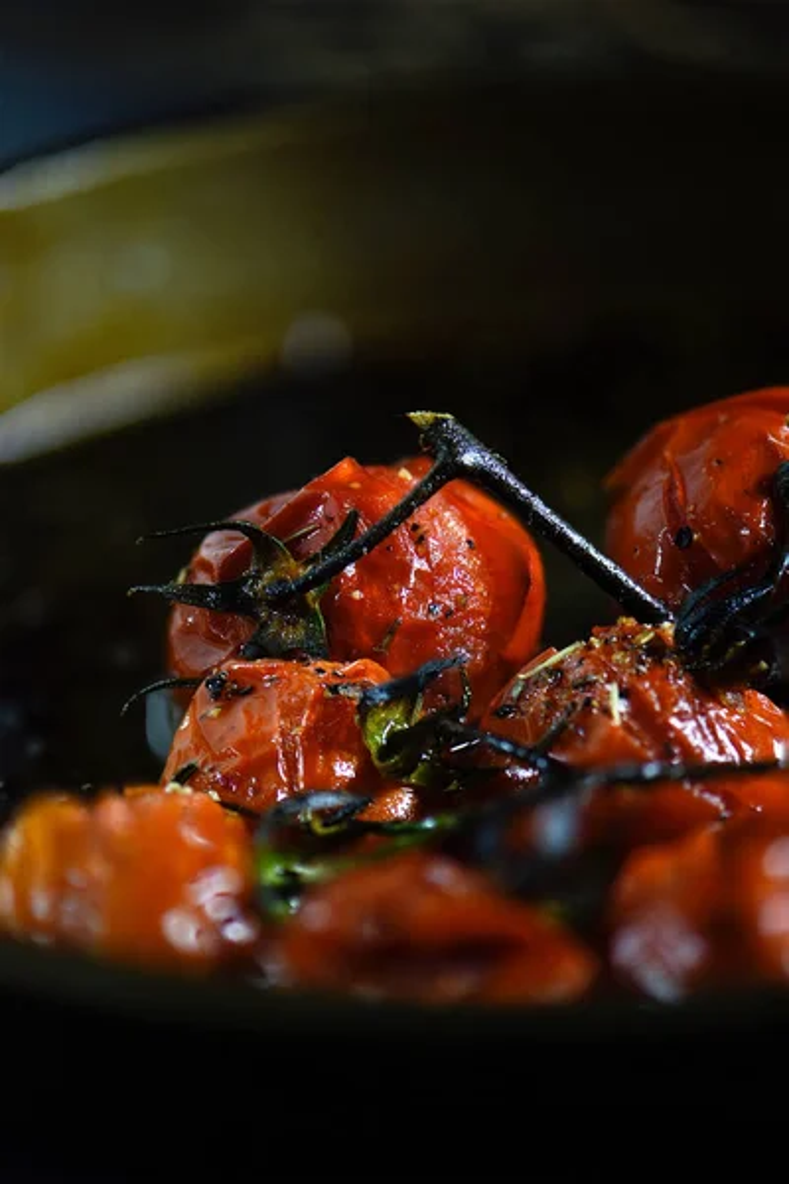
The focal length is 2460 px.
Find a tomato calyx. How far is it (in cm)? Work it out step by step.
Location: (255, 587)
Endpoints: (146, 537), (318, 604)
Size in the image = sqrt((318 - 146)^2 + (604 - 537)^2) = 185 px
Real size ≈ 1.6 cm
Distance = focal length * real size / size in the image = 2460 * 1.6 / 185 = 21.3 cm
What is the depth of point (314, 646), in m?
0.211
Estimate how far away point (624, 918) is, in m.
0.161
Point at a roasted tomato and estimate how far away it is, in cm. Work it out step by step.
Location: (393, 585)
Endpoints: (188, 577), (543, 581)
Size in the image = sqrt((543 - 188)^2 + (581 - 577)^2) = 355 px
Real size ≈ 3.1 cm
Distance = focal length * real size / size in the image = 2460 * 3.1 / 355 = 21.5 cm
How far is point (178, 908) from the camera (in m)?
0.170
